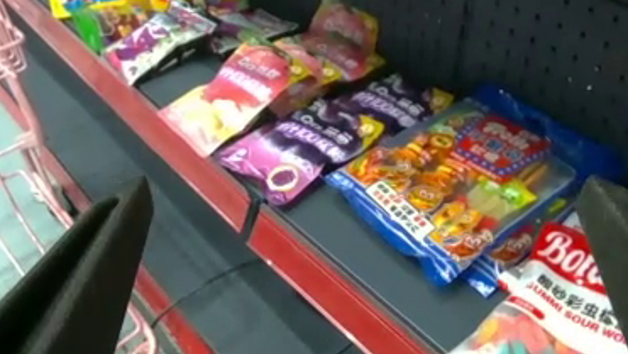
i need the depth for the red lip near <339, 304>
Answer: Roughly 48.5cm.
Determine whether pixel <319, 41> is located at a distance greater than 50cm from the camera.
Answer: Yes.
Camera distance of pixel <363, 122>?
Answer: Roughly 61.9cm.
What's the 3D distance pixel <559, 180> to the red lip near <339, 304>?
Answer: Roughly 23.5cm.
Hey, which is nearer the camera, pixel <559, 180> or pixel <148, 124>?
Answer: Pixel <559, 180>.
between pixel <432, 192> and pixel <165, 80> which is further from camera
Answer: Pixel <165, 80>.
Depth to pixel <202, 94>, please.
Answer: Roughly 67.5cm.
